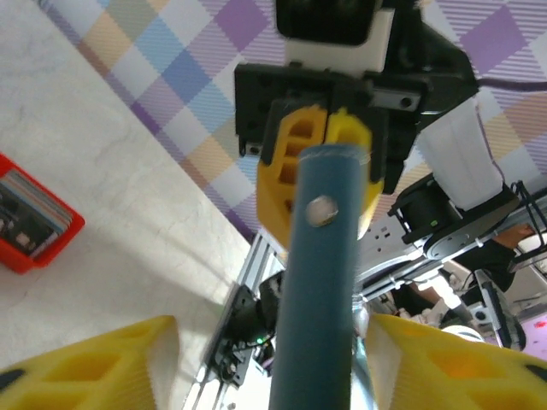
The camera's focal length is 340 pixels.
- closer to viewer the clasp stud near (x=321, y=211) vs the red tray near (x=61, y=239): the clasp stud
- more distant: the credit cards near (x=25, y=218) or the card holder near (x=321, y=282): the credit cards
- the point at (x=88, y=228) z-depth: 18.7 inches
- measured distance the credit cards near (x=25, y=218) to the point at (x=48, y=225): 0.9 inches
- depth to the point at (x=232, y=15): 27.4 inches
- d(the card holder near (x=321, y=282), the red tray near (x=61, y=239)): 16.1 inches
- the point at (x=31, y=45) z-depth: 23.5 inches
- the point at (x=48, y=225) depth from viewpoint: 15.1 inches
